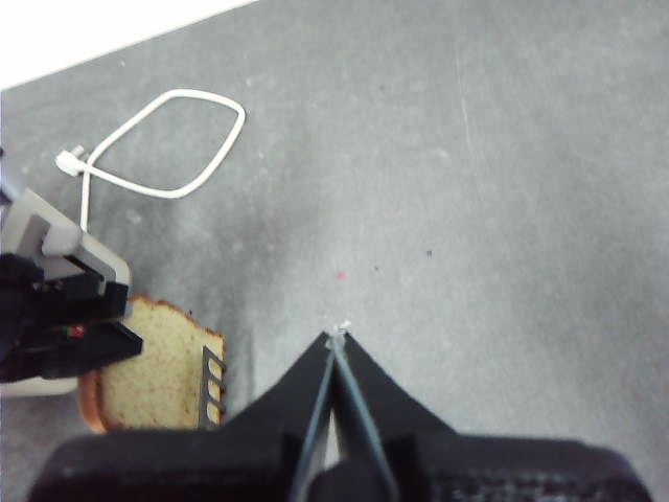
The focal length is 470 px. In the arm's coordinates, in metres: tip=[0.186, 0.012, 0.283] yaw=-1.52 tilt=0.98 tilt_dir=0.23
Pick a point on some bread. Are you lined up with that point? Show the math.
Bread: pixel (150, 389)
Spot straight below the gripper: (433, 478)
Offset right in the image ≈ -0.188 m
Offset up in the image ≈ 0.050 m
Image right, in the arm's axes = (cos(yaw), sin(yaw)) = (cos(-1.52), sin(-1.52)) = (0.051, -0.999)
Image up, in the arm's axes = (-sin(yaw), cos(yaw)) = (0.999, 0.051)
Move = offset right × image right + offset up × image up = -0.188 × (0.051, -0.999) + 0.050 × (0.999, 0.051) = (0.040, 0.190) m
Target = tip + move = (0.186, 0.012) + (0.040, 0.190) = (0.226, 0.202) m
Length of the move = √(0.040² + 0.190²) = 0.194 m
Lined up (within 0.02 m)? 0.194 ≥ 0.02, so no
